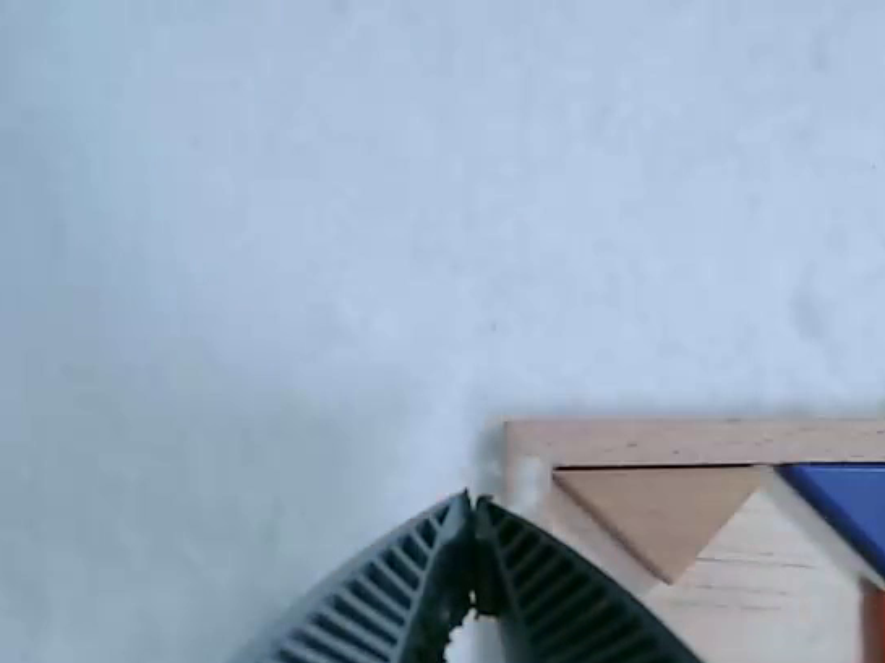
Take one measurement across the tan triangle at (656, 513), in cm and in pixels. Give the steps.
Real span: about 2.4 cm
Edge pixels: (656, 467), (656, 577)
Span in the image = 577 - 467 = 110 px
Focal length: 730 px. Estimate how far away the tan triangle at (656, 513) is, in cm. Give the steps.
Depth = focal length * real span / span in the image = 730 * 2.4 / 110 = 15.9 cm
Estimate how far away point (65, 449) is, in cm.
15.6
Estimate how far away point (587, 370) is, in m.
0.169
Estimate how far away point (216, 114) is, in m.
0.170
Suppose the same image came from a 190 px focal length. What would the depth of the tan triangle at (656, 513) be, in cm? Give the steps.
Depth = focal length * real span / span in the image = 190 * 2.4 / 110 = 4.1 cm
